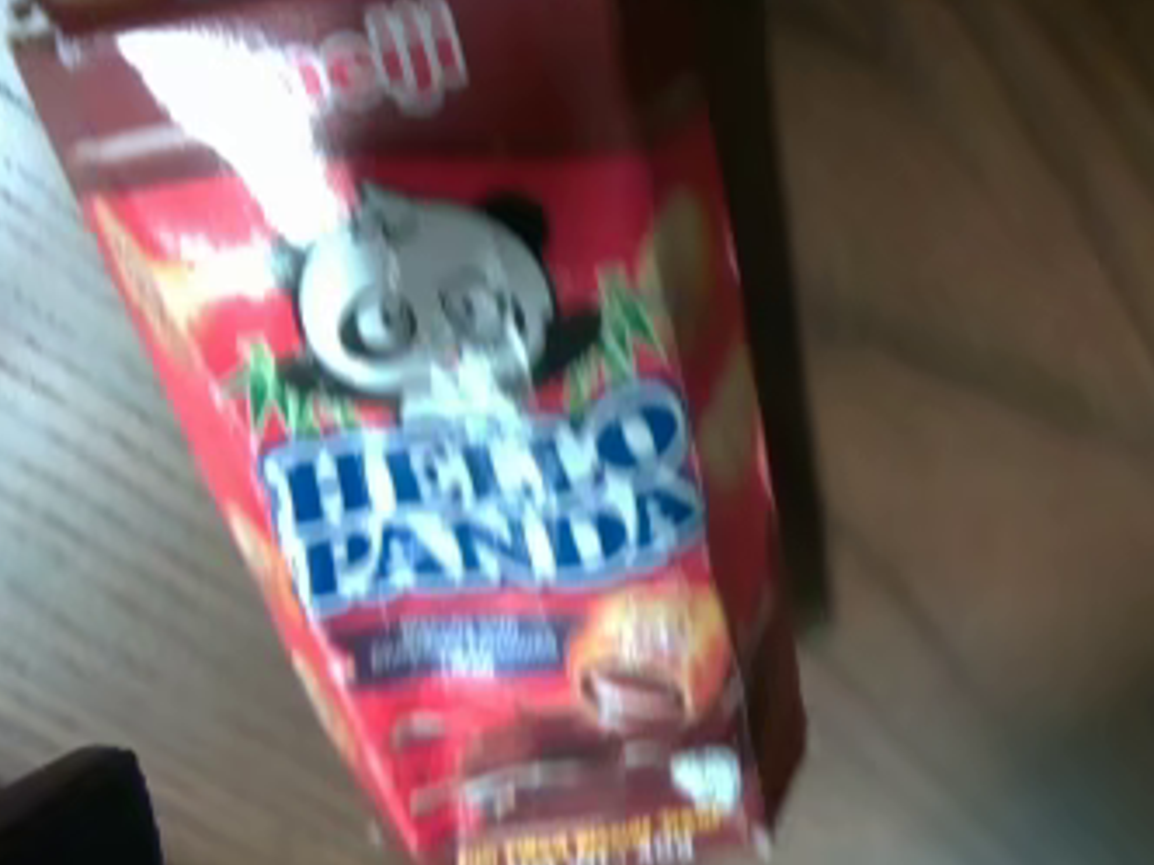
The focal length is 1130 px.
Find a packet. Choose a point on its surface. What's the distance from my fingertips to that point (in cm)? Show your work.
Where the fingertips would meet: at (650, 814), depth ≈ 9.5 cm
Packet: at (370, 102), depth ≈ 11.9 cm
Ahead = object depth − fingertip depth = 11.9 − 9.5 = 2.4 cm
Right of the fingertips ≈ -3.0 cm
Down from the fingertips ≈ -6.7 cm
Straight-line distance = √(ahead² + right² + down²) = √(2.4² + (-3.0)² + (-6.7)²) = 7.7 cm
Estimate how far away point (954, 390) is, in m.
0.201
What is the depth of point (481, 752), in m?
0.169
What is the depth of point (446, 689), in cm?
16.3
